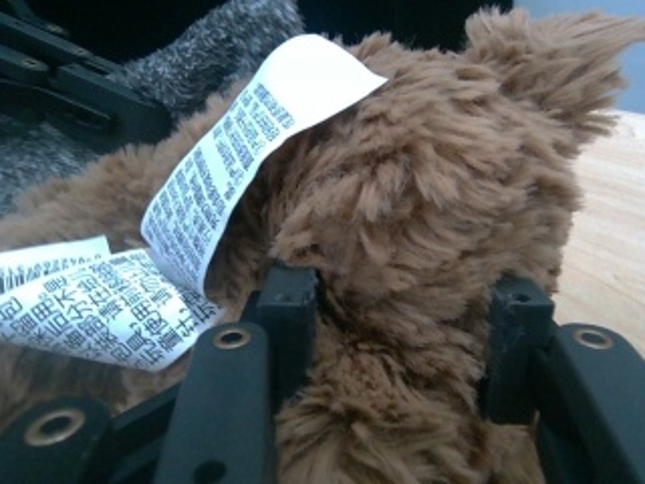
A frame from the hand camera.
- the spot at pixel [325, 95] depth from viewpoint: 3.3 in
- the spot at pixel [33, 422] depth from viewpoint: 2.2 in
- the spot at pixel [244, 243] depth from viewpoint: 3.7 in
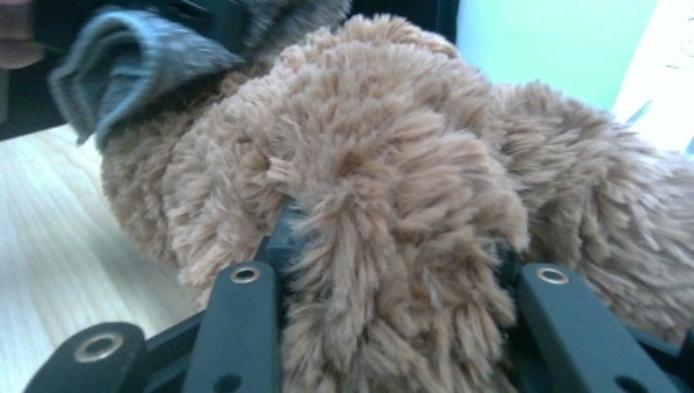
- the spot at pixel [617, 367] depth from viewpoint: 2.0 in
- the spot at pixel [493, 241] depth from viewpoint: 3.1 in
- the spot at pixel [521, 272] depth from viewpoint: 2.9 in
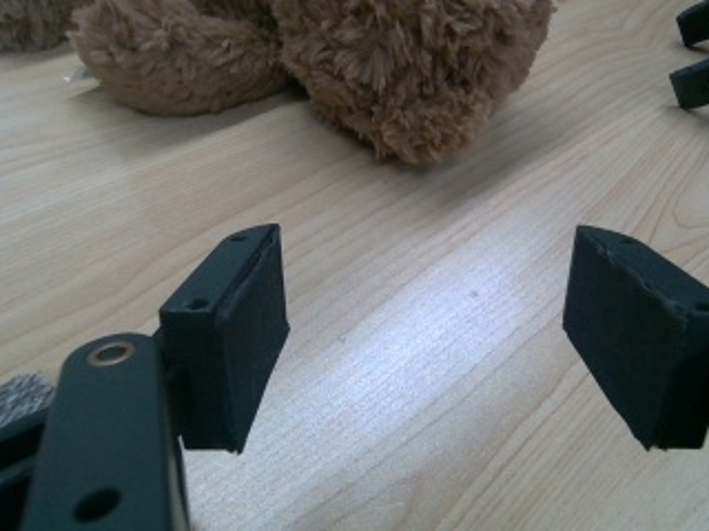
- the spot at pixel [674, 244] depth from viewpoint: 8.1 in
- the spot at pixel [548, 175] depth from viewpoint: 9.2 in
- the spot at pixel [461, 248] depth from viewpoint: 8.1 in
